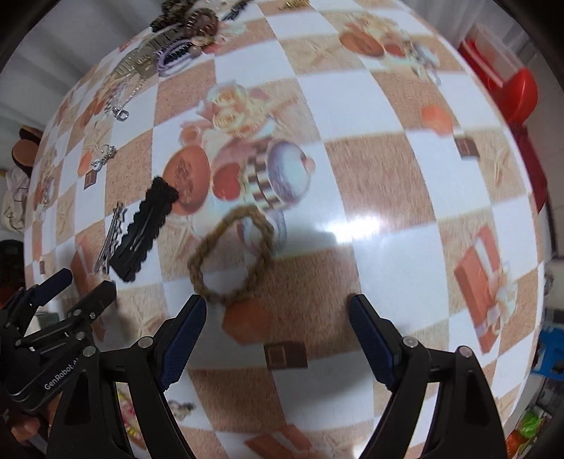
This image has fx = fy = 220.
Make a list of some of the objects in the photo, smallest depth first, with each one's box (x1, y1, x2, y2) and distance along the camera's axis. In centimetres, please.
brown braided hair tie: [188, 205, 274, 305], 12.8 cm
black hair clip: [110, 177, 179, 282], 13.5 cm
silver charm: [94, 202, 127, 274], 14.6 cm
silver charm: [91, 144, 117, 172], 15.7 cm
silver charm: [112, 107, 129, 121], 16.1 cm

